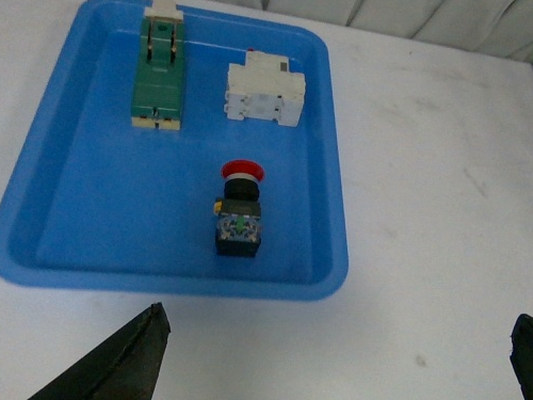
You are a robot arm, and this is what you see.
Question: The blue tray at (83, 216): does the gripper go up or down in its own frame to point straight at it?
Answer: It's down in the gripper's frame.

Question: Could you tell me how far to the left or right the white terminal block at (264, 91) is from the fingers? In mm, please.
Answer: About 37 millimeters to the left, I think.

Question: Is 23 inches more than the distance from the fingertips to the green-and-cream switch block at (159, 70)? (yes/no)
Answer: yes

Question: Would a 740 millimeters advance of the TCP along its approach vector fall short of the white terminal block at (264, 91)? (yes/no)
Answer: no

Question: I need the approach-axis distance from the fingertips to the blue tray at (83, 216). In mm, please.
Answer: It's 225 millimeters.

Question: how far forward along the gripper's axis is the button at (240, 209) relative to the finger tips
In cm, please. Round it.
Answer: I'd say 22 centimeters.

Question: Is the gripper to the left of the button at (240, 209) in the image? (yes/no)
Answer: no

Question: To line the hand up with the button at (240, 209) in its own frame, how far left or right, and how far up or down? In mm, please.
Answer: Move 52 millimeters to the left and 95 millimeters down.

